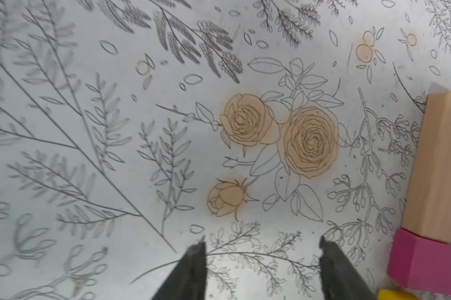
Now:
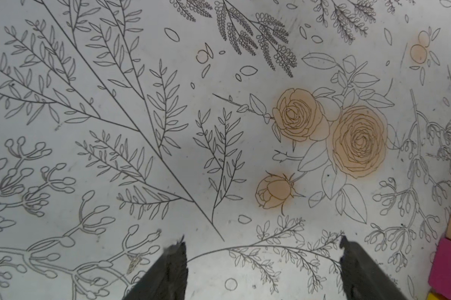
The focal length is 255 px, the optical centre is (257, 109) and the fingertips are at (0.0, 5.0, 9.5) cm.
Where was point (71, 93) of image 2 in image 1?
out of view
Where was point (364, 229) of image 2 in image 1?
[320, 227]
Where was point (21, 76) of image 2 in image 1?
out of view
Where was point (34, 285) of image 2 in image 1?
out of view
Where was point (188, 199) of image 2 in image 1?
[135, 213]
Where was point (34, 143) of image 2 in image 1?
out of view
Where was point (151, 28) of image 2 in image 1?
[85, 41]
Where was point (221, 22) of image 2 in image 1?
[161, 32]
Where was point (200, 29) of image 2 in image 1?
[139, 40]
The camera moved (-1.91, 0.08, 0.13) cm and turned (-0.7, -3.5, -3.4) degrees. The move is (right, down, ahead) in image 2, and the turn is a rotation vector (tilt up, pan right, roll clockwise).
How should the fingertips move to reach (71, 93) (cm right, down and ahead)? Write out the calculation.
In image 1: out of view, so can't triangulate
Depth: about 10.7 cm
Right of the camera = (x - centre x) * depth / focal length = (71 - 257) * 10.7 / 255 = -7.8 cm
Down from the camera = (y - centre y) * depth / focal length = (93 - 109) * 10.7 / 255 = -0.7 cm
From the fingertips = (right, down, depth) - fingertips = (-7.8, -0.7, 10.7) - (0.0, 5.0, 9.5) = (-7.8, -5.7, 1.2) cm
If I closed now, would that point be between the fingertips? no
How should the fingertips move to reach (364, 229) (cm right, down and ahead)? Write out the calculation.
In image 1: (320, 227)
Lens distortion: small
With the camera's turn undone = (320, 227) rotated by (0.7, 3.5, 3.4) degrees = (329, 229)
Shift in x = 329 - 364 = -35 px
Pixels from centre = 329 - 257 = 72 px
Depth = (focal length * move right - pixels from centre * move ahead) / shift = (255 * (-1.91) - 72 * 0.13) / (-35) = (-487.05 - 9.36) / (-35) = -496.41 / (-35) = 14.2 cm
Right of the camera: about 5.9 cm
Down from the camera: about 6.3 cm
From the fingertips = (right, down, depth) - fingertips = (5.9, 6.3, 14.2) - (0.0, 5.0, 9.5) = (5.9, 1.3, 4.7) cm
If I closed now, would that point be between the fingertips? no
